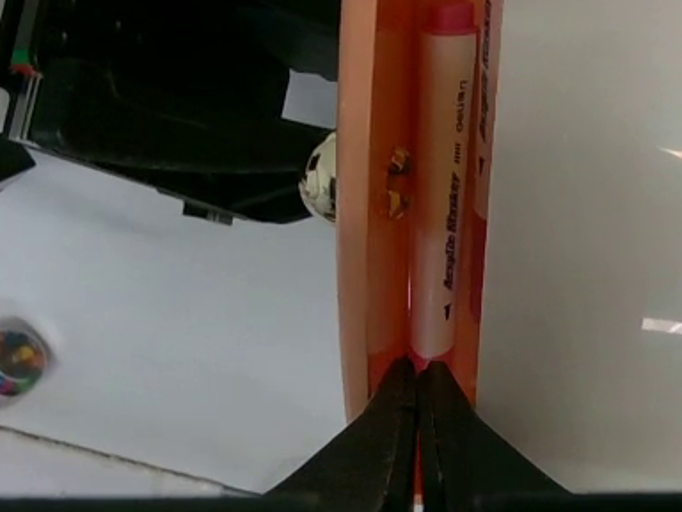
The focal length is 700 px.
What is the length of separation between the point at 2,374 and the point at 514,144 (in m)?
0.422

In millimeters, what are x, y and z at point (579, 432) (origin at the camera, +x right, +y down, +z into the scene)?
(51, 38, 143)

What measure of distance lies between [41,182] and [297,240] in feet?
0.525

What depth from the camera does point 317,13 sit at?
8.39 inches

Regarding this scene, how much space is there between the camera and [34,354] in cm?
48.5

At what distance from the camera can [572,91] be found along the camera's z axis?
0.132 m

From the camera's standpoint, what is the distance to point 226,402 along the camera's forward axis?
1.548 ft

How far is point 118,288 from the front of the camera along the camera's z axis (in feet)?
1.504

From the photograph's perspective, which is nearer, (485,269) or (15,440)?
(485,269)

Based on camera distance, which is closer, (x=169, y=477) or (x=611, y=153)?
(x=611, y=153)

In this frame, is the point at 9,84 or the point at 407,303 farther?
the point at 9,84

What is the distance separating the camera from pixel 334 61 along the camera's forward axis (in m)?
0.238

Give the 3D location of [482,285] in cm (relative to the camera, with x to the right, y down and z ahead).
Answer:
(2.9, 0.6, 14.1)

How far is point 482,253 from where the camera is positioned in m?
0.139

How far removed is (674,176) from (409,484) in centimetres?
8.5

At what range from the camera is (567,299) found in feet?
0.450
